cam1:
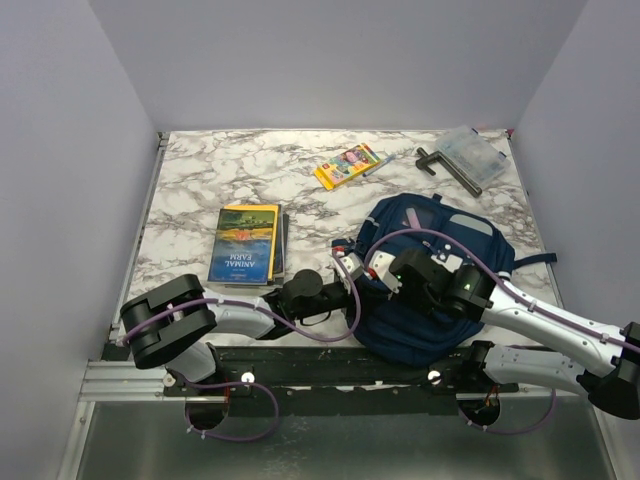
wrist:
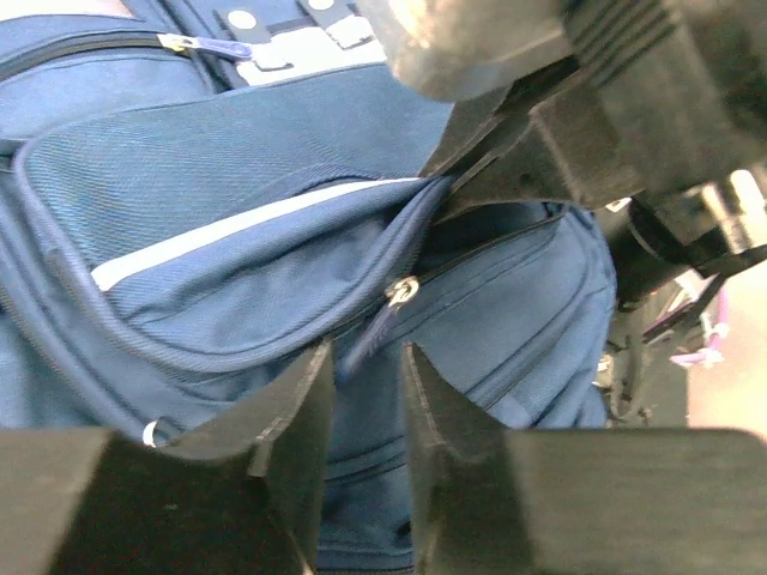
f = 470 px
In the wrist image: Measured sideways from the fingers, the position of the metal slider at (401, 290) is 12 mm to the right.
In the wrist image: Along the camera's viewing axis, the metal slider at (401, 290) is 158 mm out.
